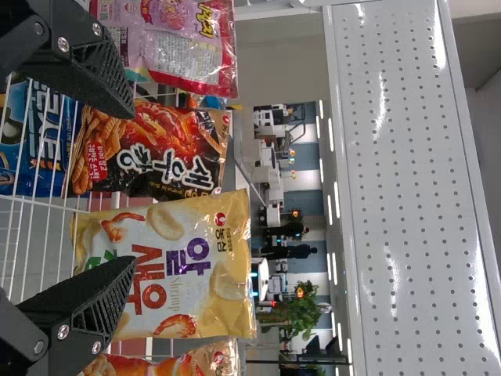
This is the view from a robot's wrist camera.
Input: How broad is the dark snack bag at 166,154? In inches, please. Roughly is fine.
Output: 5 in
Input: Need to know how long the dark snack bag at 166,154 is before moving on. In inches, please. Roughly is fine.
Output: 8 in
